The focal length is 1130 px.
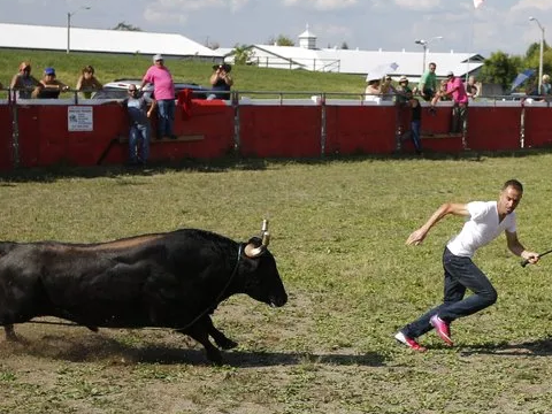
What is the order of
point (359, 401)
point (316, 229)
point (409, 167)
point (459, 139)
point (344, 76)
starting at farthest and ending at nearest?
point (344, 76) → point (459, 139) → point (409, 167) → point (316, 229) → point (359, 401)

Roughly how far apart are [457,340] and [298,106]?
1523cm

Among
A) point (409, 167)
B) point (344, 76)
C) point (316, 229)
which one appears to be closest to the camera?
point (316, 229)

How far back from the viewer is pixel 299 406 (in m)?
7.08

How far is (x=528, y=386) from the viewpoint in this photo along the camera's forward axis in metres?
7.58

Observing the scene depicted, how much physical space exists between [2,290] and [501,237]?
770 centimetres

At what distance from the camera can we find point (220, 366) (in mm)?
8020

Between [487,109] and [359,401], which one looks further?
[487,109]

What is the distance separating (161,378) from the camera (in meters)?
7.65

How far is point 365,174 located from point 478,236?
42.3 feet

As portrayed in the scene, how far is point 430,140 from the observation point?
26.4 metres

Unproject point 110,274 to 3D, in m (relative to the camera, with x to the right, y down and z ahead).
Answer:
(-1.14, 0.46, 7.85)

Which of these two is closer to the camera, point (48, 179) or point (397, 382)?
point (397, 382)

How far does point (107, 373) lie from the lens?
776cm

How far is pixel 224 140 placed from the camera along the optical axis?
2269 centimetres

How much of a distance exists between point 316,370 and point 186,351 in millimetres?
1115

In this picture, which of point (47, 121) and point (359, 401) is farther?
point (47, 121)

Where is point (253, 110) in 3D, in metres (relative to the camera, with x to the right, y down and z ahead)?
(-0.46, -1.96, 23.19)

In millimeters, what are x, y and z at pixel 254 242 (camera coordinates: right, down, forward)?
(-153, 253, 8175)

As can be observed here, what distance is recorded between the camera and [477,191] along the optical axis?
63.7ft

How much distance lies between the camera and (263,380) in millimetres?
7675

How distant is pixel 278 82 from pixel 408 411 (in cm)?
5952

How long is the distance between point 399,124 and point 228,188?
8064mm
